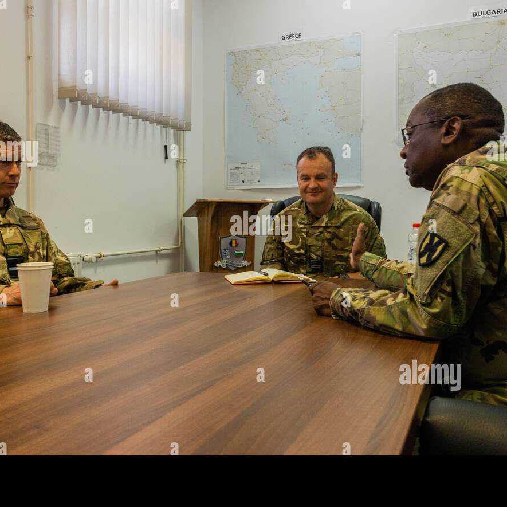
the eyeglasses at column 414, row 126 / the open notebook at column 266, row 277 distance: 70 centimeters
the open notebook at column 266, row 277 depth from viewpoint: 176 centimeters
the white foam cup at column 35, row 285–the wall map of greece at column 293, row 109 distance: 234 centimeters
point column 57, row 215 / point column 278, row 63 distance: 165 centimeters
